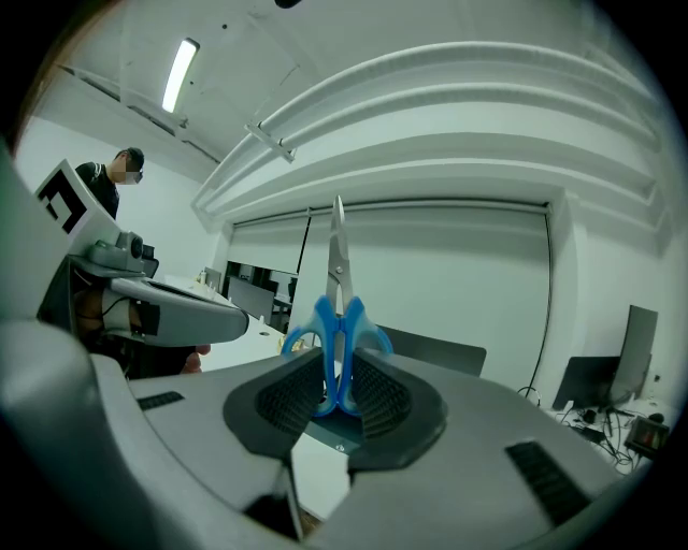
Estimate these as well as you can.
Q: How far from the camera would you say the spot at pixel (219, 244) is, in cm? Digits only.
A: 224.6
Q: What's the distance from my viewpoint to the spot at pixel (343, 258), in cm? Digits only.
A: 12.9
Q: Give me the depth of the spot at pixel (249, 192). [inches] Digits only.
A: 66.8
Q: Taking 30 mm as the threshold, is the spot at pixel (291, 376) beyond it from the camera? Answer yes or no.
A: Yes
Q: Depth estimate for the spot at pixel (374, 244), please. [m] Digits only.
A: 1.099
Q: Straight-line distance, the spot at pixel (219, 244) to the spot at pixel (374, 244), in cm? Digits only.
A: 251.0
